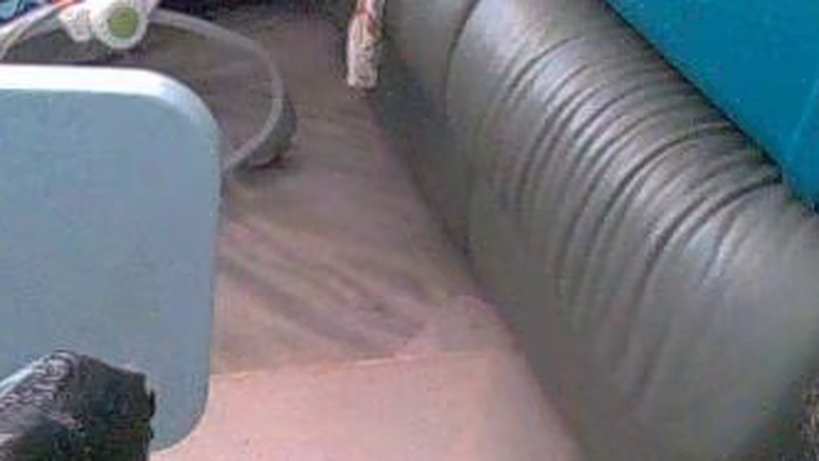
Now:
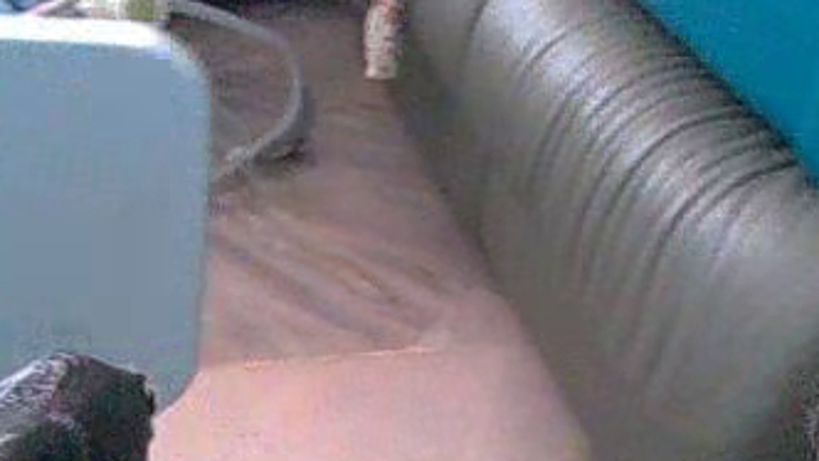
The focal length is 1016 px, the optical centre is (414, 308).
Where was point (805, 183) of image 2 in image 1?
[792, 201]
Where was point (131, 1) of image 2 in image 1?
[113, 13]
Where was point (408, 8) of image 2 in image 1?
[388, 18]
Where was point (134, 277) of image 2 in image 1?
[145, 317]
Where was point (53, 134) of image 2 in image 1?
[65, 180]
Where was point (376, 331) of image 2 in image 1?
[363, 340]
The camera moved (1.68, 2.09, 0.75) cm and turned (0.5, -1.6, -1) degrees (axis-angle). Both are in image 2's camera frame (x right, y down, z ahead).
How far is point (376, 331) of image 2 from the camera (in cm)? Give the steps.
Same point in image 1: (363, 340)
Lens distortion: small
Corrected for the turn = (363, 340) rotated by (-0.5, 1.6, 1) degrees = (391, 348)
Parallax in y = 348 - 331 = 17 px
Pixels from centre = 348 - 308 = 40 px
Depth = (focal length * move down - pixels from centre * move ahead) / parallax = (1016 * 2.09 - 40 * 0.75) / 17 = (2123.44 - 30) / 17 = 2093.44 / 17 = 123.1 cm
